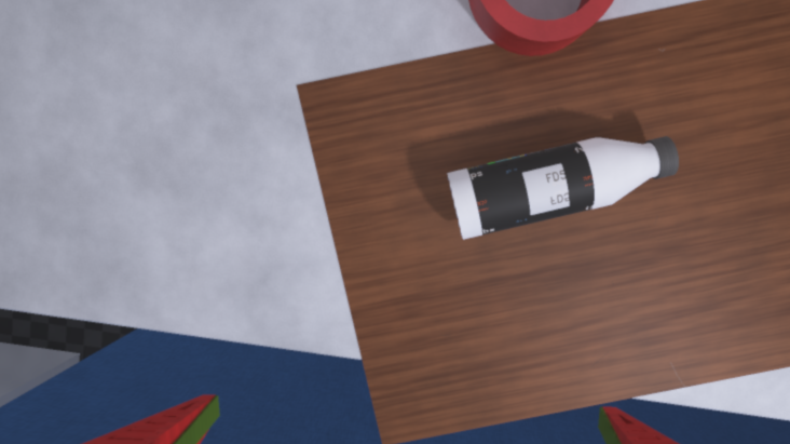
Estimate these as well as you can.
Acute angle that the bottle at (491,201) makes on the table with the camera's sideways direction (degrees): 14°
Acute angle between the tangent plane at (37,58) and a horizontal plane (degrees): 0°
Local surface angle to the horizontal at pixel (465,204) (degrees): 5°
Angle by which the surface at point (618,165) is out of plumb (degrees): 68°
